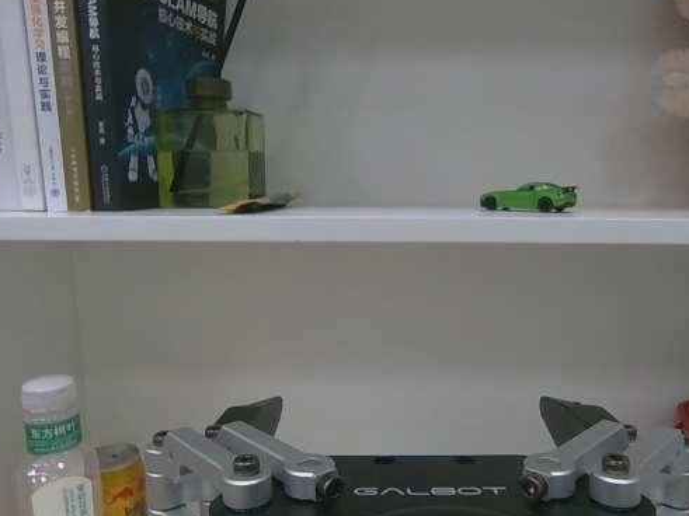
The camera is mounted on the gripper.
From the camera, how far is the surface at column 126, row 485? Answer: The distance between the lens and the surface at column 126, row 485 is 56.7 cm.
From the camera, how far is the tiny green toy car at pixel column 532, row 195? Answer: The distance between the lens and the tiny green toy car at pixel column 532, row 195 is 45.1 cm.
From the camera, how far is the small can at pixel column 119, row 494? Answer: The distance between the lens and the small can at pixel column 119, row 494 is 56.2 cm.
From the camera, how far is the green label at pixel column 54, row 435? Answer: The distance between the lens and the green label at pixel column 54, row 435 is 46.7 cm.
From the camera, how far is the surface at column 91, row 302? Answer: The distance between the lens and the surface at column 91, row 302 is 68.3 cm.
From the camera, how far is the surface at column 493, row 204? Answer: The distance between the lens and the surface at column 493, row 204 is 47.5 cm.
